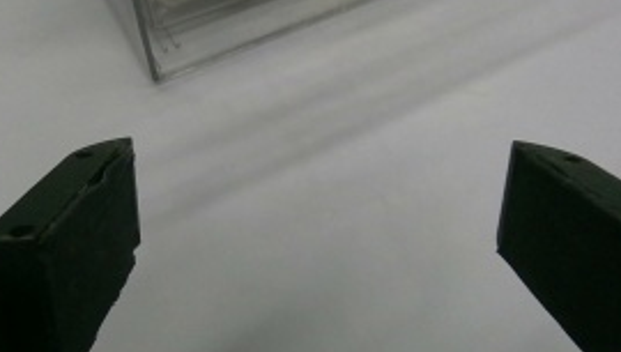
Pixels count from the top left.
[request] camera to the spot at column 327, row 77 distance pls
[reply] 18.4 centimetres
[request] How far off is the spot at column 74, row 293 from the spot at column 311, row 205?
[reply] 9.4 centimetres
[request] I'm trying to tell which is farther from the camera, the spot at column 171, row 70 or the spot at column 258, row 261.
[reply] the spot at column 171, row 70
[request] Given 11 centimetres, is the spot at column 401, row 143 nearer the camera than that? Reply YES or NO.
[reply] NO
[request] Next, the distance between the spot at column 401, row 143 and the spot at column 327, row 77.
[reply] 3.7 centimetres
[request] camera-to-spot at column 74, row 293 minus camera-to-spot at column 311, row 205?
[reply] -8.7 centimetres
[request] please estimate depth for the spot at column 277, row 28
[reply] 19.4 centimetres
